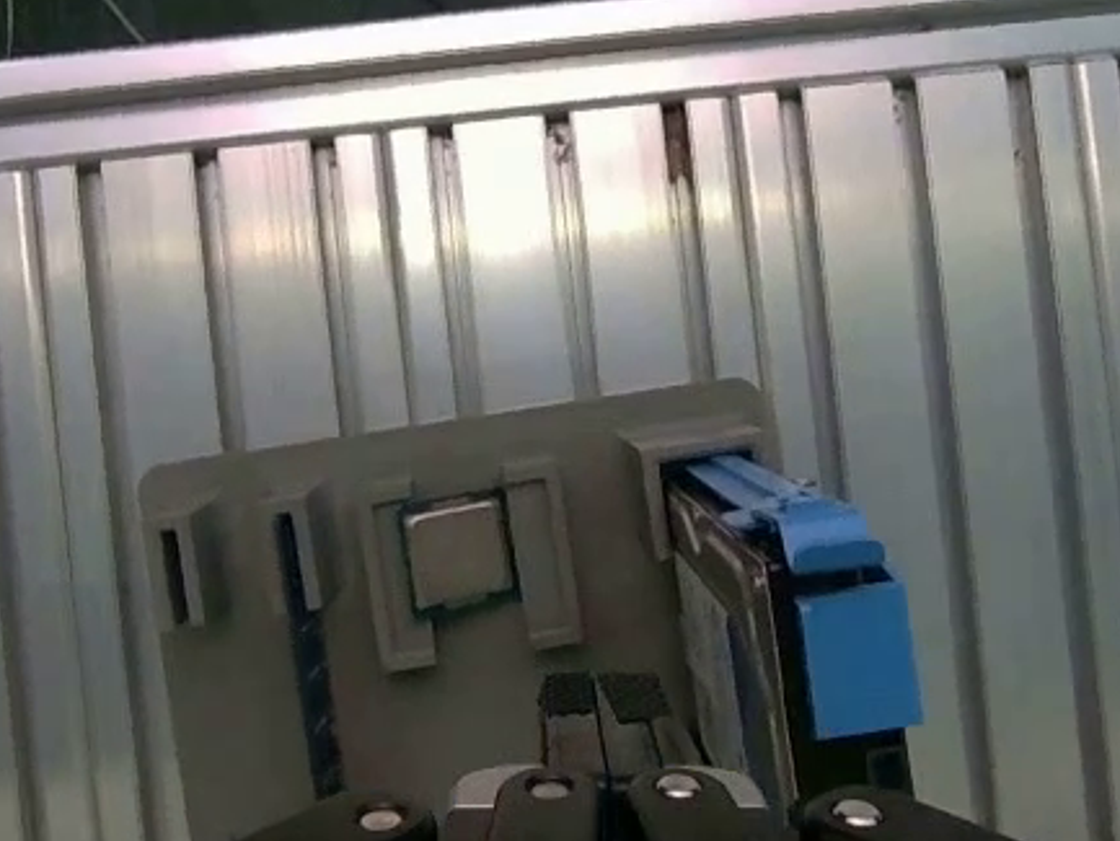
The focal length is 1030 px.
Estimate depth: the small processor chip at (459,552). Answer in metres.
~0.327 m

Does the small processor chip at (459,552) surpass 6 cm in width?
No

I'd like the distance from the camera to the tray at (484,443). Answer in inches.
~13.3 in

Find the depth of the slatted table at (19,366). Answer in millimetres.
~344 mm

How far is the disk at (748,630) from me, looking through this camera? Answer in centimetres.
~20.8 cm

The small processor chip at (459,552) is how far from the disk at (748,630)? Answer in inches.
~5.4 in

